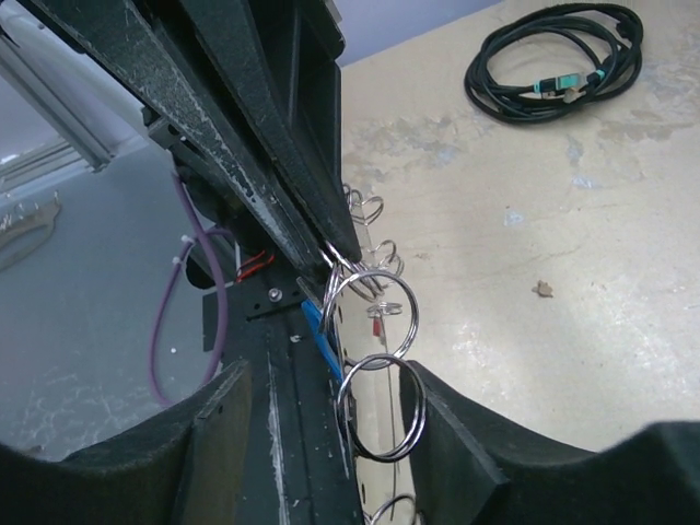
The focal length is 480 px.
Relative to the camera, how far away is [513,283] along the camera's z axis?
0.40 meters

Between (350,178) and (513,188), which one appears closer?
(513,188)

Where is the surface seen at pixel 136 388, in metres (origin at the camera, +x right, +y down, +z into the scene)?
(-0.206, 0.122, 0.446)

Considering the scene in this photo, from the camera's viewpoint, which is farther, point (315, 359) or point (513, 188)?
point (513, 188)

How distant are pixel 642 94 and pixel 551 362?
29.5 cm

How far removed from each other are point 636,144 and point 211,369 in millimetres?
438

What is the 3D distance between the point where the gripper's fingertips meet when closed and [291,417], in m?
0.26

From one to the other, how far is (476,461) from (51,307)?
613mm

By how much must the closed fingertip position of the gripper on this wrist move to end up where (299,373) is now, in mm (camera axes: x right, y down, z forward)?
(-36, 59, 264)

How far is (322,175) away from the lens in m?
0.13

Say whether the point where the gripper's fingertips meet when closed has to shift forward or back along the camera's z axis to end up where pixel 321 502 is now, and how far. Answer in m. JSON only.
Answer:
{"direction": "forward", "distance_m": 0.198}

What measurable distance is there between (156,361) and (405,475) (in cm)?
26.4

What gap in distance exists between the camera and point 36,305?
0.56m

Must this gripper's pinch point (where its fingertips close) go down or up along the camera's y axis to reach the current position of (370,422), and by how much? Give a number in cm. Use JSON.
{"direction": "down", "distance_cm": 8.8}

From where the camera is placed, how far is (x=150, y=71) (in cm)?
11.1

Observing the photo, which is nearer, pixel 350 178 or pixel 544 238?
pixel 544 238

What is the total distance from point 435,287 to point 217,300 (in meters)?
0.22

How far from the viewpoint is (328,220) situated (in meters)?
0.12

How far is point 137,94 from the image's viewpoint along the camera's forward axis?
0.12m

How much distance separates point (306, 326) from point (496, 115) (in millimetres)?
297

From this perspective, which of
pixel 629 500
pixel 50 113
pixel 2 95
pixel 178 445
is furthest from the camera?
pixel 2 95

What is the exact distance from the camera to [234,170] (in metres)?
0.12

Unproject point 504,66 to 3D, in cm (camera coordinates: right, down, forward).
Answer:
(17.7, -22.5, 55.2)

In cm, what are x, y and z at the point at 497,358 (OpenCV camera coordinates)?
(11.2, 7.3, 36.7)

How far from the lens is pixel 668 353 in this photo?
1.097ft

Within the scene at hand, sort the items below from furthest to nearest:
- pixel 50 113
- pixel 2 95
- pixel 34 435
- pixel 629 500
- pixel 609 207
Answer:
pixel 2 95
pixel 50 113
pixel 34 435
pixel 609 207
pixel 629 500

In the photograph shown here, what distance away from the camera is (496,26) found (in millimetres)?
598
